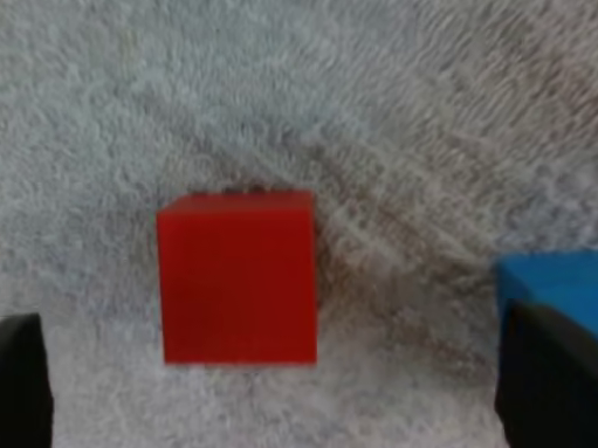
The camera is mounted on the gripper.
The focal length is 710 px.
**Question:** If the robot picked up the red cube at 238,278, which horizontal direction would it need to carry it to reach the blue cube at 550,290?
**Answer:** Right.

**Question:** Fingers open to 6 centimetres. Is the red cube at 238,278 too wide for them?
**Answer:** No.

